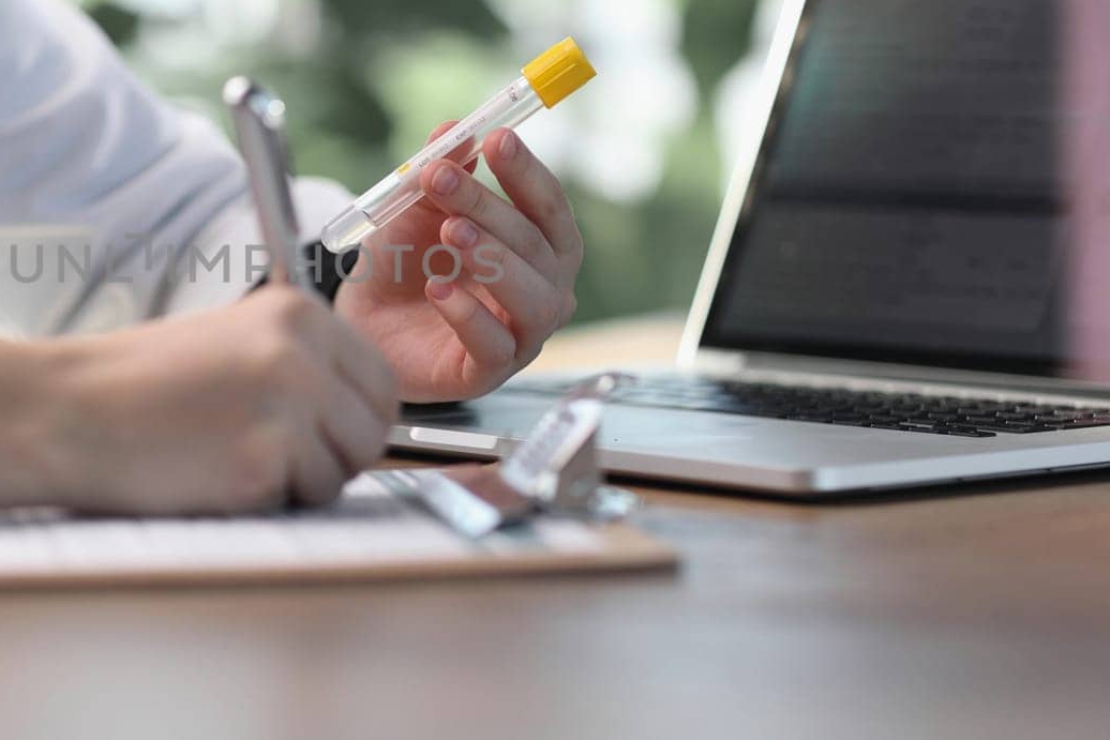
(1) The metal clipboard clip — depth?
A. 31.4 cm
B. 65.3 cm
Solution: B.
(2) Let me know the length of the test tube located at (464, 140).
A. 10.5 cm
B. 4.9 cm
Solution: A.
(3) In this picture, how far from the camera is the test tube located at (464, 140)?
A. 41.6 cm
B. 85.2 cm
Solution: B.
